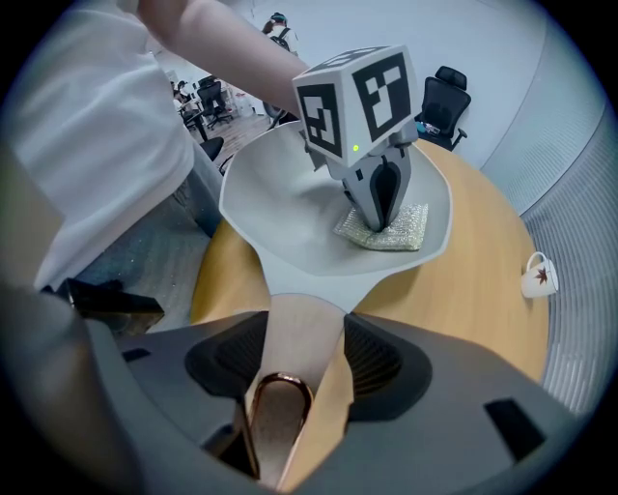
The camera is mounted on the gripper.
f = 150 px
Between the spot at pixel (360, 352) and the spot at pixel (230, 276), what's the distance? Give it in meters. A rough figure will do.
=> 0.21 m
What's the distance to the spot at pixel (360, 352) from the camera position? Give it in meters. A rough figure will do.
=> 0.07 m
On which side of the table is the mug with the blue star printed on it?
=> The mug is on the right side of the table, but it bears a dark red maple leaf rather than a blue star.
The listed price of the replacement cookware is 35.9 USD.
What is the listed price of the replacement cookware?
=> The listed price of the replacement cookware is 35.9 USD.
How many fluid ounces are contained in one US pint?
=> One US pint contains 16 US fluid ounces.
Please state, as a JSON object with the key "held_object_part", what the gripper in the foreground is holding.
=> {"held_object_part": "pan handle"}
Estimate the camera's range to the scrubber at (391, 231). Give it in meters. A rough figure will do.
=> 0.18 m
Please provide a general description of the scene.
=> Two grippers are being used with a light-coloured pan at a wooden table, one at its handle and the other, which carries a cube with black and white markers, pressing a textured pad against the inside. A person in a white top stands on the left, and a white mug rests on the table at the right. Office chairs and other people are visible in the background.
